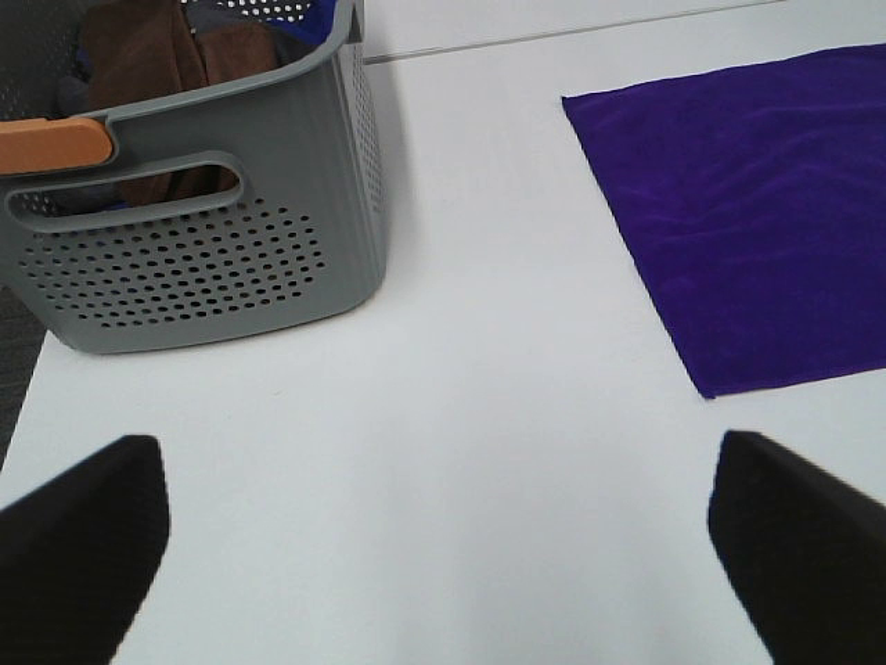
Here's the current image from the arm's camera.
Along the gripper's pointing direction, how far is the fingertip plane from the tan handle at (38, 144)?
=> ~22 centimeters
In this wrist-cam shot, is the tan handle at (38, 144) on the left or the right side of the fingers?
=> Left
